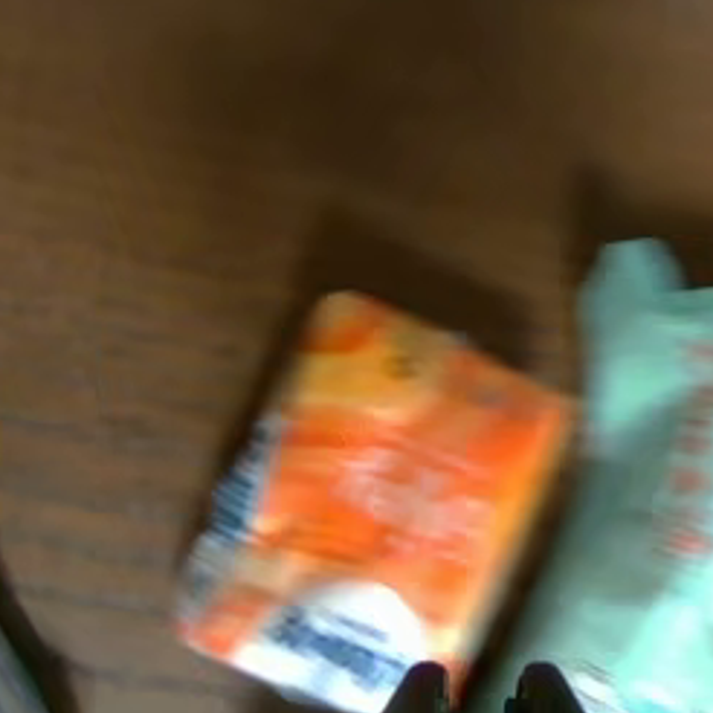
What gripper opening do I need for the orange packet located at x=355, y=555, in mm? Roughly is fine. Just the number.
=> 55
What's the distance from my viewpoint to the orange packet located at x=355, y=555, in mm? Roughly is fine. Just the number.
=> 172
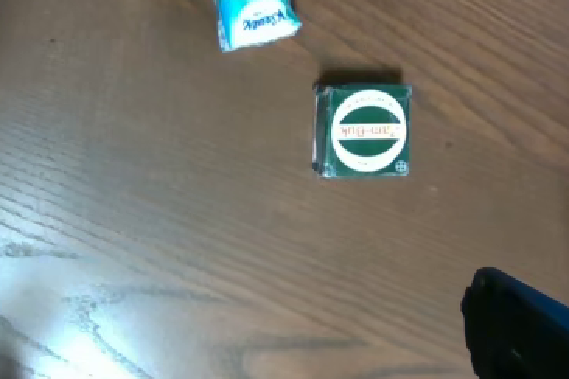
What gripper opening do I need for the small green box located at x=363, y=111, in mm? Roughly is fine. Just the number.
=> 67
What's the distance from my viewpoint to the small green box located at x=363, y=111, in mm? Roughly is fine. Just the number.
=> 342
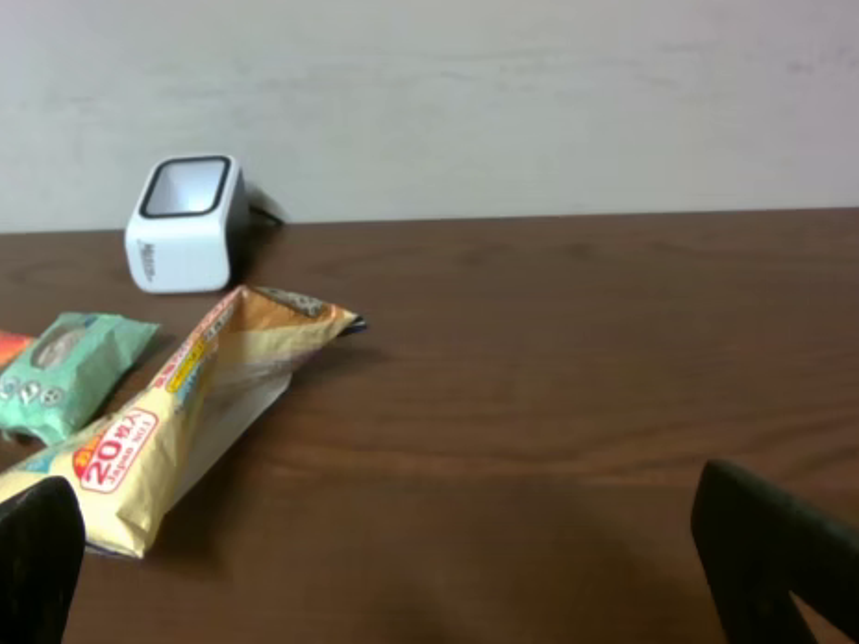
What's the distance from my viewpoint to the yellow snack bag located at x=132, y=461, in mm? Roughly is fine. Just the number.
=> 247
